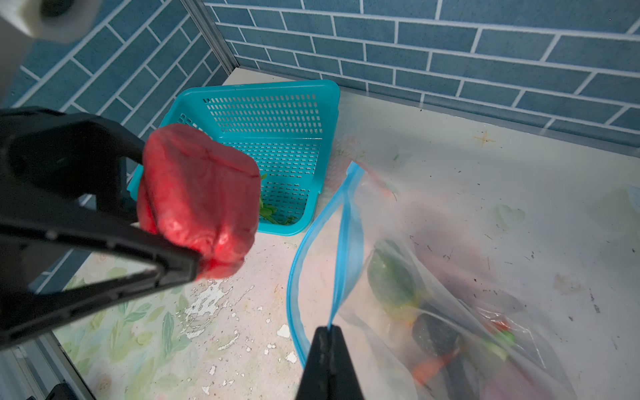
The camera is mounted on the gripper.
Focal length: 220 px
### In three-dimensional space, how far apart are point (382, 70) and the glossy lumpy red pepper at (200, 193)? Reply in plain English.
The Euclidean distance from point (382, 70) to the glossy lumpy red pepper at (200, 193) measures 0.476 meters.

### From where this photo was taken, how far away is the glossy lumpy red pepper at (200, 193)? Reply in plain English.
The camera sees the glossy lumpy red pepper at (200, 193) at a depth of 0.107 meters.

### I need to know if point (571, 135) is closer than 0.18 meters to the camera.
No.

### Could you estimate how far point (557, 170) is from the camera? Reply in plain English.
From the lens, point (557, 170) is about 0.354 meters away.

